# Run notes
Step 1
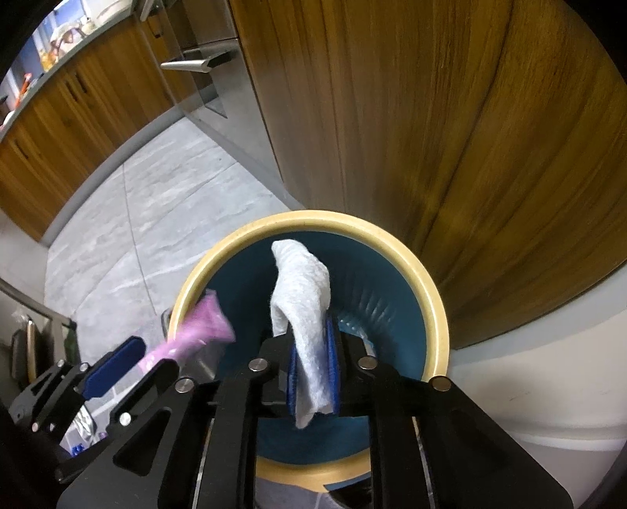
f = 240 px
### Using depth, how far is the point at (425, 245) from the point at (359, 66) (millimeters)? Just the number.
184

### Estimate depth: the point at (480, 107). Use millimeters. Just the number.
95

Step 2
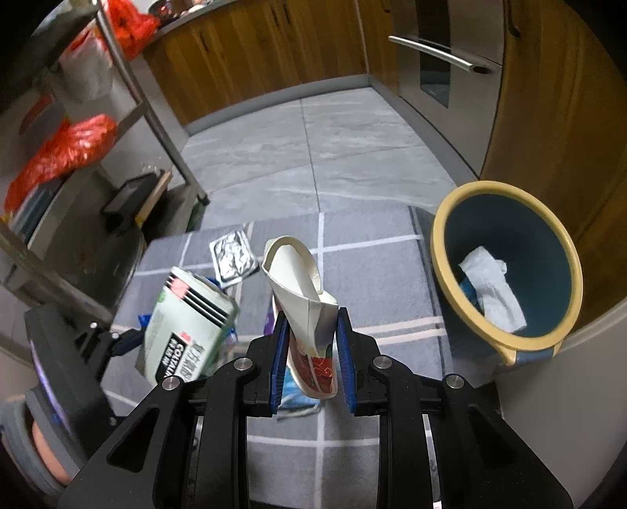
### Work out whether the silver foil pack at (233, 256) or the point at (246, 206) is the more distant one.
point at (246, 206)

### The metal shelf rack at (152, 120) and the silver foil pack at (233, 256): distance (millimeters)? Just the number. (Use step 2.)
577

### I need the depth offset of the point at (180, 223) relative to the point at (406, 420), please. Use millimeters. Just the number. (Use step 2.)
605

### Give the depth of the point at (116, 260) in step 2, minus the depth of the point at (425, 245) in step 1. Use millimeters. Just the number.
203

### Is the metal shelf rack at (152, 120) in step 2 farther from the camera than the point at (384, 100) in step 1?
yes

